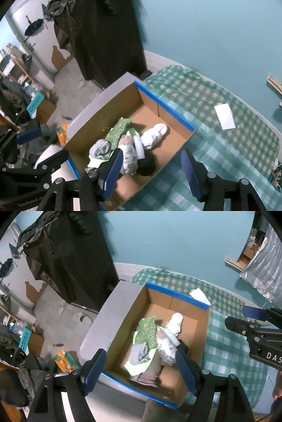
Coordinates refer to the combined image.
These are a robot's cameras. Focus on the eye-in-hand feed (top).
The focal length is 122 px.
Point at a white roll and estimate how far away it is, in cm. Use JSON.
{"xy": [139, 147], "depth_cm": 31.7}
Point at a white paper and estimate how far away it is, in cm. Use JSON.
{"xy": [225, 116], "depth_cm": 70.7}
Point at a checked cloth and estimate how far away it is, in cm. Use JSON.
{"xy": [216, 150], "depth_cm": 33.8}
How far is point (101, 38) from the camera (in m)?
0.619
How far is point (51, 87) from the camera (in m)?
1.591
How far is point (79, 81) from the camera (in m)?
1.553
